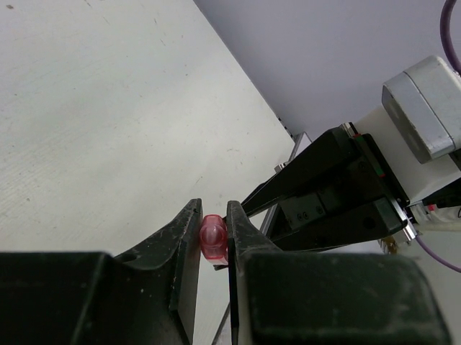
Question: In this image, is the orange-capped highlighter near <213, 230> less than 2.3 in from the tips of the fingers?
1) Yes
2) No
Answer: 1

